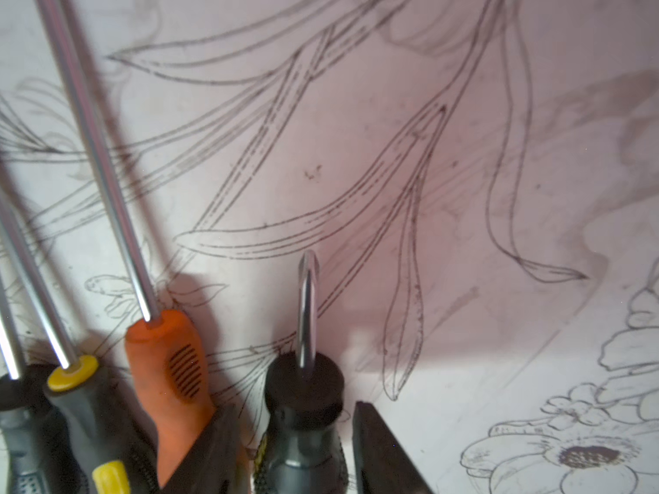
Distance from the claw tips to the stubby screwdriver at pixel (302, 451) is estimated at 8 millimetres.
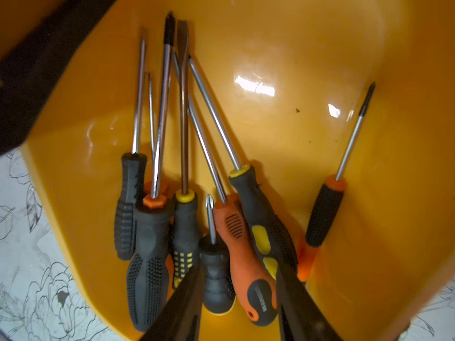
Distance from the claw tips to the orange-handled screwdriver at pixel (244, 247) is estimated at 36 millimetres.
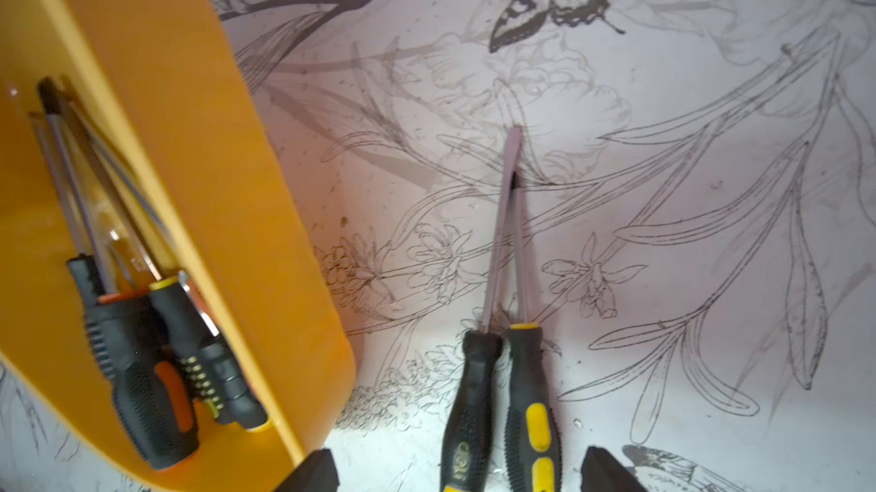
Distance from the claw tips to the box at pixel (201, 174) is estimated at 123 millimetres.
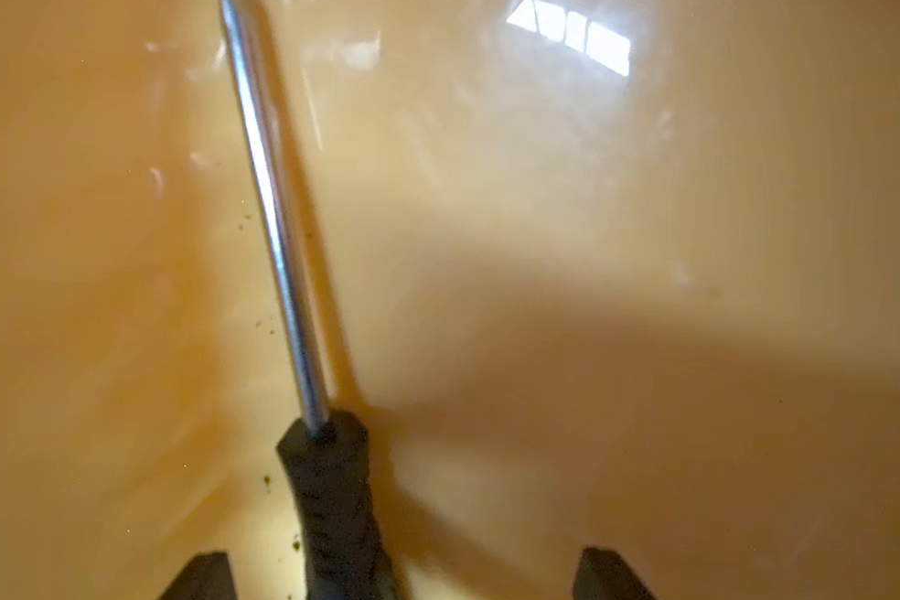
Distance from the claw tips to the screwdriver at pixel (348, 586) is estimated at 20 millimetres.
